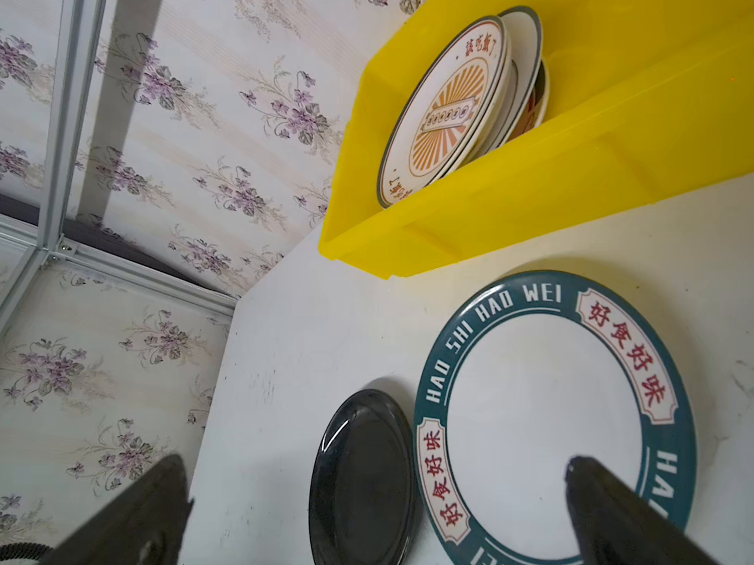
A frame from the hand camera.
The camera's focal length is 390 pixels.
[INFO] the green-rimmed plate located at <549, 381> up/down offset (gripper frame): 8.8 centimetres down.
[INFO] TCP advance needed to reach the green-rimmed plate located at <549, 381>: 12.1 centimetres.
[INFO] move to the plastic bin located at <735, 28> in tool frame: 13.2 centimetres right; 9.2 centimetres up; 9.6 centimetres forward.
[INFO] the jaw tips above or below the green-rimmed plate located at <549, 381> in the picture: Below.
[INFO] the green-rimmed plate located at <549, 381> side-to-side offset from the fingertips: 11.2 centimetres right.
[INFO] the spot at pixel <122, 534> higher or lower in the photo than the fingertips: Lower.
